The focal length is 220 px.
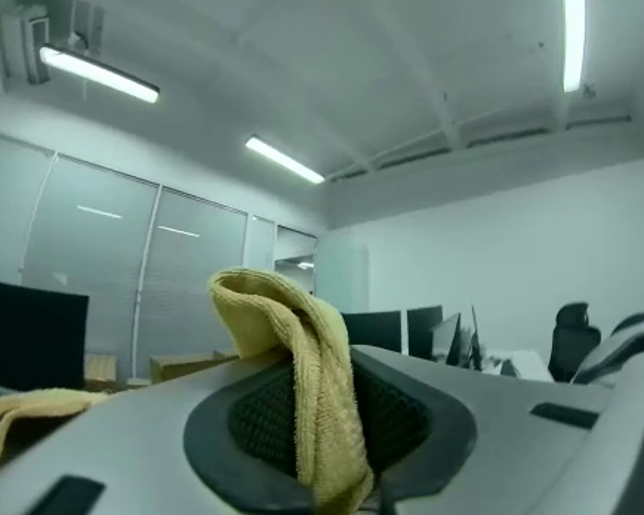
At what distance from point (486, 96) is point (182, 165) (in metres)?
3.760

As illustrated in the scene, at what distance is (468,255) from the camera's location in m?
2.651

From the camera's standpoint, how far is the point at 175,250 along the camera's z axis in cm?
219.1

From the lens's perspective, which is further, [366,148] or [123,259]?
[366,148]

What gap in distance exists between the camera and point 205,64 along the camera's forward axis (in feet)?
5.888

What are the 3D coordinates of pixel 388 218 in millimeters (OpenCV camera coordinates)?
(1077, -626, 3478)

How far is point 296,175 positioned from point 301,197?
40.9cm

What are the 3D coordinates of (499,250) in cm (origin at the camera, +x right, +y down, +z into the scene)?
(223.8, -4.9, 239.7)

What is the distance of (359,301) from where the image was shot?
342.9 cm

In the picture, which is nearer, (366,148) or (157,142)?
(157,142)

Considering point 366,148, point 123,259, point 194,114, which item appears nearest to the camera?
point 123,259

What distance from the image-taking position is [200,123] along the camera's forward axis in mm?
2414

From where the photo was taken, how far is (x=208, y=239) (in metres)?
2.499

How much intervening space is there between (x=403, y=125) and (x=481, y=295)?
8.322ft

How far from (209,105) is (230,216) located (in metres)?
1.575

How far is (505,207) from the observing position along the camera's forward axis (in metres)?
2.390

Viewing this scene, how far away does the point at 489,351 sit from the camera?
5.389 feet

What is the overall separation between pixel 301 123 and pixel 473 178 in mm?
2583

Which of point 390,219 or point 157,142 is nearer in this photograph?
point 157,142

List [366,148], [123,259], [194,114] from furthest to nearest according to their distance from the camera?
1. [366,148]
2. [194,114]
3. [123,259]

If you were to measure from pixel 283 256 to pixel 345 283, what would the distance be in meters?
1.083

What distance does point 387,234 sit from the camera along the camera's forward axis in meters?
3.439

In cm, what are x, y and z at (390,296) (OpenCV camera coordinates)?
(100.5, 58.7, 322.1)
